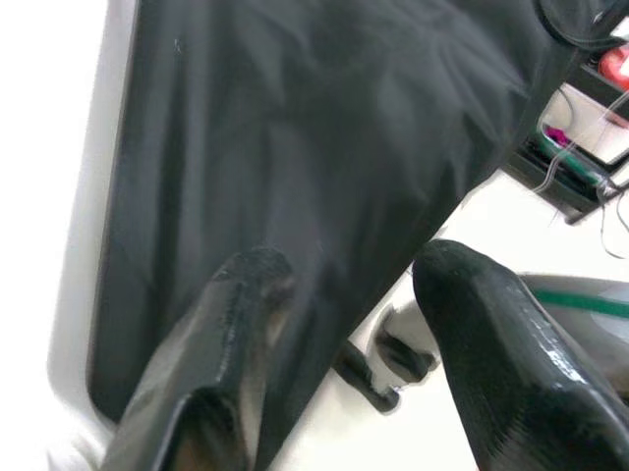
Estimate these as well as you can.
[request] From this vantage point, how far off is the point at x=519, y=303? Round it.
[reply] 7cm
[request] Determine whether the point at x=275, y=68 is located at a distance greater than 10cm from the camera. True or false?
[reply] true
[request] The point at x=407, y=140 or the point at x=463, y=271: which one is nearer the camera?
[reply] the point at x=463, y=271
